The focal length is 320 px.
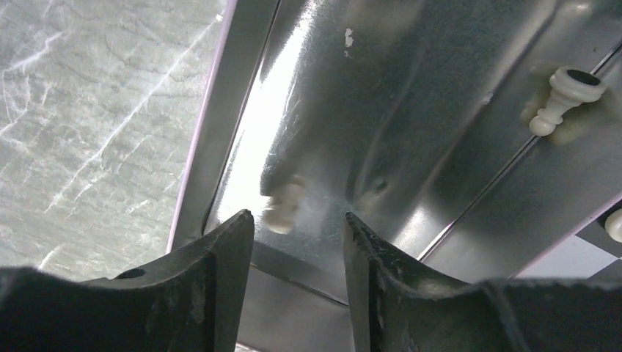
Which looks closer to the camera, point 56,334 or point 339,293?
point 56,334

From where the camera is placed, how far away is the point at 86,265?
22.5cm

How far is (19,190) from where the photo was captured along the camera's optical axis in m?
0.196

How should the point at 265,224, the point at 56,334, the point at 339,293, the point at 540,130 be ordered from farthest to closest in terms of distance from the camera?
the point at 339,293 → the point at 265,224 → the point at 540,130 → the point at 56,334

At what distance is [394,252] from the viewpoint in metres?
0.094

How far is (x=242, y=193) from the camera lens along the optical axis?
0.540 ft

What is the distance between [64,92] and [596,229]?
0.817 feet

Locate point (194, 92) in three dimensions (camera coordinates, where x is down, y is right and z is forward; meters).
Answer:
(-0.039, -0.053, 0.144)

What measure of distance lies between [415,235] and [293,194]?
2.62 inches

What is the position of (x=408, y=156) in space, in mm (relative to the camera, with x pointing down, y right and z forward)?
(-10, 44, 141)

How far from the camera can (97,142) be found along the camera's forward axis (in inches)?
6.56

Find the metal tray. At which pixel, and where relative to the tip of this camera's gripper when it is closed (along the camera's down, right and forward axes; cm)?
[411, 110], offset (-4.5, 4.8, -1.9)

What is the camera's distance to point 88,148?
17.0cm

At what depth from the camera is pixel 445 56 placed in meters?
0.117

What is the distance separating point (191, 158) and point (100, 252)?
0.121 m

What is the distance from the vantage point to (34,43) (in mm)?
143

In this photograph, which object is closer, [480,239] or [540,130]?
[540,130]

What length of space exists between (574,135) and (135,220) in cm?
22.2
